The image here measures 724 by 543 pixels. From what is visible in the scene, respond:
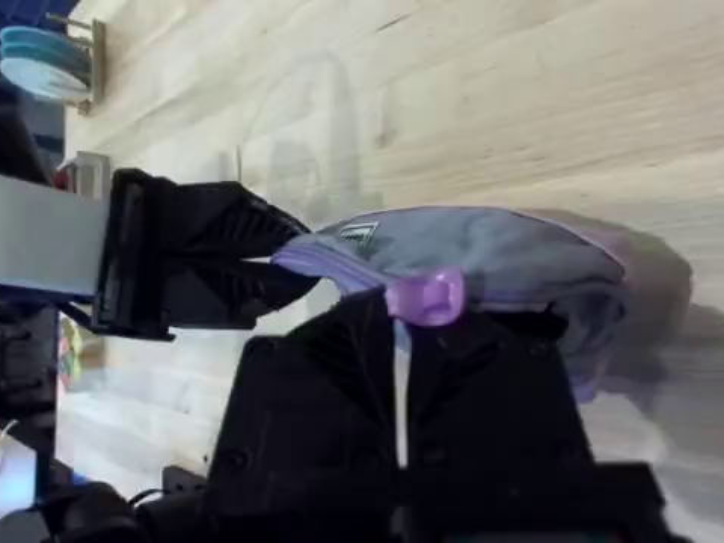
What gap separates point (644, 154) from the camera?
10.35 inches

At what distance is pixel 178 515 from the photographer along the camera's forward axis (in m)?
0.517

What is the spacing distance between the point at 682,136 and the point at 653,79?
0.033 m

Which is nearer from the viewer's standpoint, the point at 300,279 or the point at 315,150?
the point at 300,279

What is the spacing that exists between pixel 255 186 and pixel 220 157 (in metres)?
0.079

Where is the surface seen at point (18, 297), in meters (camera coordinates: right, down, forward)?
(-0.199, 0.015, 0.334)

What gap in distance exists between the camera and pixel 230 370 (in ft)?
1.805

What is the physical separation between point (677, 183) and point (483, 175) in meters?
0.113

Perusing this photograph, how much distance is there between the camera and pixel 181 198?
0.348 metres

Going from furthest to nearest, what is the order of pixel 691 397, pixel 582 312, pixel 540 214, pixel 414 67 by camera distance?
pixel 414 67, pixel 540 214, pixel 691 397, pixel 582 312

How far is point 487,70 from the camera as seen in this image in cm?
33.4

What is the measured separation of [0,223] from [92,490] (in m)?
0.294

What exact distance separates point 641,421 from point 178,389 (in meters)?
0.508

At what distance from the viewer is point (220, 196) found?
0.342 meters

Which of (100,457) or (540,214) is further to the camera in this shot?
(100,457)

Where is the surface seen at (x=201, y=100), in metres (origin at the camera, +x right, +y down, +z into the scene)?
(-0.177, -0.190, 0.619)

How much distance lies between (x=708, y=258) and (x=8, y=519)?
1.694 ft

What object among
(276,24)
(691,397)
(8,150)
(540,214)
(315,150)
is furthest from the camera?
(276,24)

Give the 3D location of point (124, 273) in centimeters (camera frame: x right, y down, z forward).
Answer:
(-13.8, 0.1, 33.1)

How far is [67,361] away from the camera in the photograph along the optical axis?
2.751ft

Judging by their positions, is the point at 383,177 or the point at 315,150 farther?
the point at 315,150

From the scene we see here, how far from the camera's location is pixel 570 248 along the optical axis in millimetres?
223

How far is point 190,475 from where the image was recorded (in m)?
0.596
